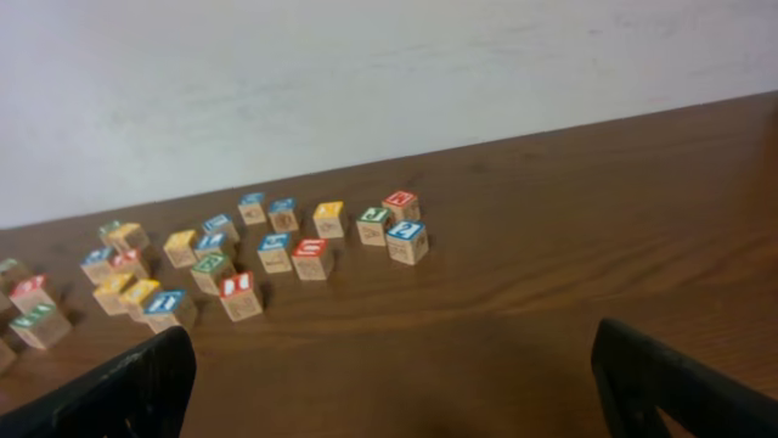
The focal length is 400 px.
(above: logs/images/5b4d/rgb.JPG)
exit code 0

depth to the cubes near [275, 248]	40 centimeters
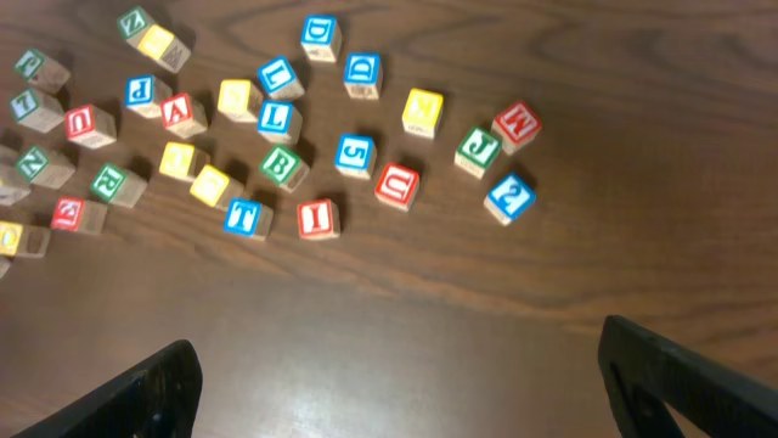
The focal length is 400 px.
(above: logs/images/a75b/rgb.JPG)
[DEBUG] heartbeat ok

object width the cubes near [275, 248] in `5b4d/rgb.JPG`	3 centimeters
